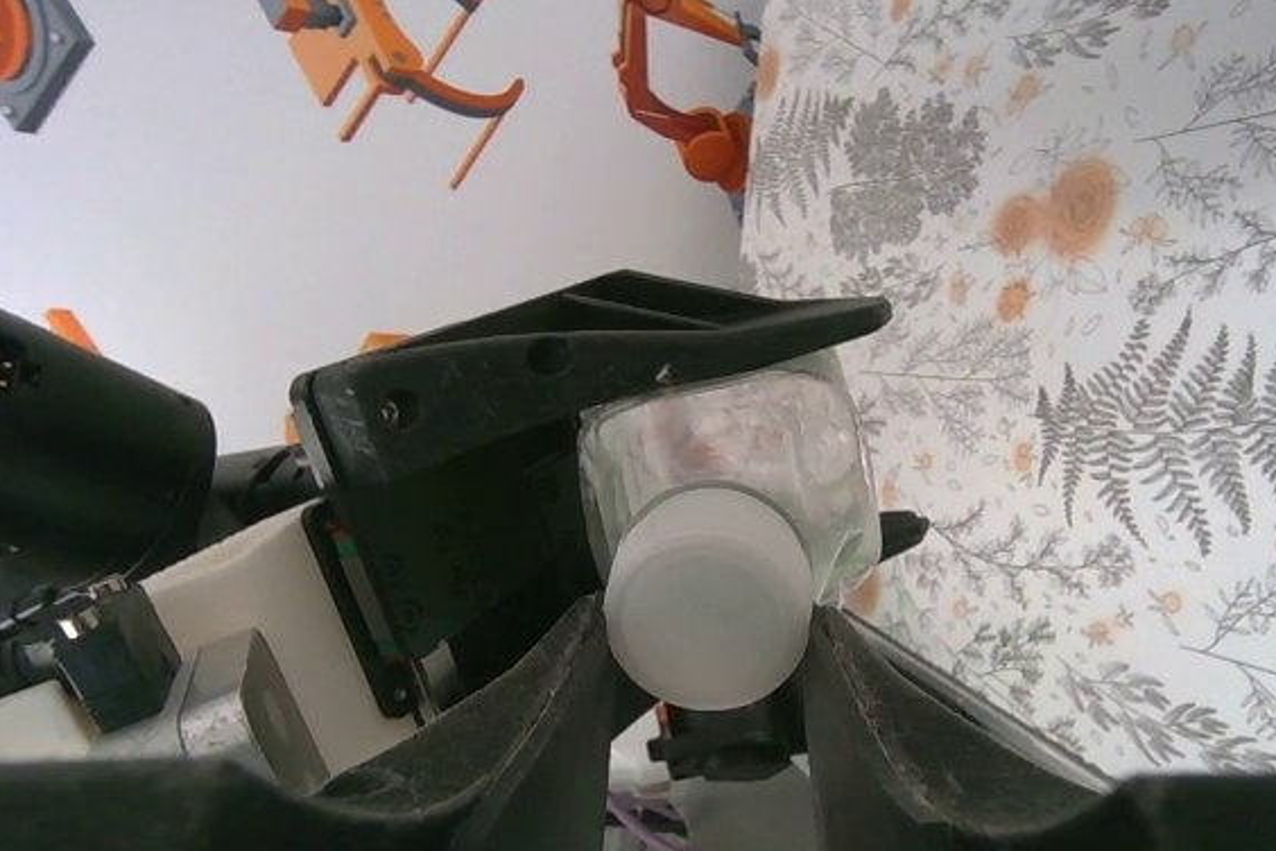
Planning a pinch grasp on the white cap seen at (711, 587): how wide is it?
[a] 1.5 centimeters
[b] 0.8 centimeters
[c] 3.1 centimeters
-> c
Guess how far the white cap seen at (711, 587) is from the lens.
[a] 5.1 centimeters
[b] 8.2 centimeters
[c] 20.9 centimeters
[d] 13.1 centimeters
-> d
